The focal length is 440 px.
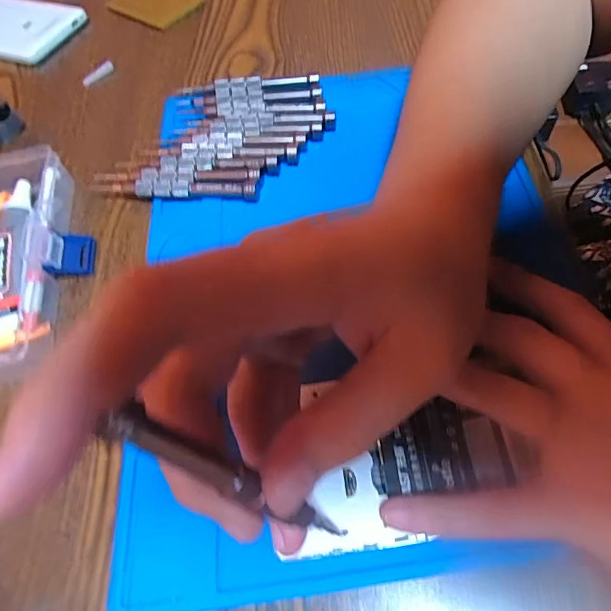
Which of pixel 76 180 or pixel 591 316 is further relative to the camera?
pixel 76 180

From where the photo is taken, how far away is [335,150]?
301 mm

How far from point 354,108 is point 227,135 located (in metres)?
0.089

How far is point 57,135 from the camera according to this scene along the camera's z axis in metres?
0.344

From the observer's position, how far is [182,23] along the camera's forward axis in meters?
0.402

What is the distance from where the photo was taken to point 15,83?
37.8 centimetres

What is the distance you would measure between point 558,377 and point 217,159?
233mm

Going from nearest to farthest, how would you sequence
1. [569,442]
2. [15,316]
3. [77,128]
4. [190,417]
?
[190,417] → [569,442] → [15,316] → [77,128]

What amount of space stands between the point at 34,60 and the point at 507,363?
1.445ft

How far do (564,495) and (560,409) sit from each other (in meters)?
0.031

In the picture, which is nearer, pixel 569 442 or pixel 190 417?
pixel 190 417

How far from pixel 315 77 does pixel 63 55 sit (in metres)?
0.229

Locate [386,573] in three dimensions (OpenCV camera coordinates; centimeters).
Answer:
(3.2, 10.4, 16.4)

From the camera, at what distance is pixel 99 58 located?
38.5 centimetres

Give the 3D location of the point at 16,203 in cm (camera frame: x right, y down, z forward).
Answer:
(-16.7, -5.9, 27.9)

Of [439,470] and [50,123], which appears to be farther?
[50,123]

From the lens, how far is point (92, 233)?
0.282 meters

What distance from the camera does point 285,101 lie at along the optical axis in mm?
312

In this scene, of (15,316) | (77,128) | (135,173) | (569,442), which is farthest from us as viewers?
(77,128)

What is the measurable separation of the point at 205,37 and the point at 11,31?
0.542 feet

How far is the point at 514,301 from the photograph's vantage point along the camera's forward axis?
19.5cm

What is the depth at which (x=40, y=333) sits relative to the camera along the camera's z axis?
0.246 metres

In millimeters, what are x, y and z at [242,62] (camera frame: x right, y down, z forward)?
(-48, -192, 365)
